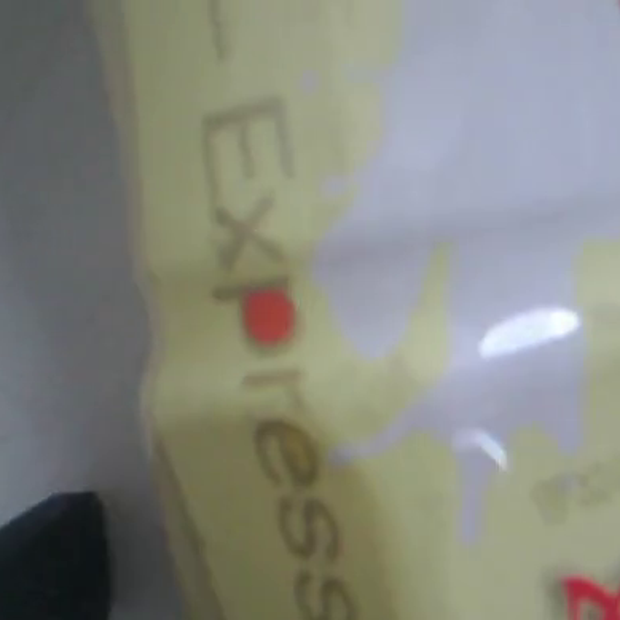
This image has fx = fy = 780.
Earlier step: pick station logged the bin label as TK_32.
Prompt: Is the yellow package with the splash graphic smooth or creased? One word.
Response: Creased

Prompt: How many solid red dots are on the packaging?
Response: Just one

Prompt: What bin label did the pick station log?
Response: The pick station logged bin label TK_32.

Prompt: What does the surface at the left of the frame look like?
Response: Plain grey surface

Prompt: Along the gripper's own up/down axis, how far is the spot seen at column 437, row 415 from the gripper's pointing line, in cm?
Response: Up 5 cm.

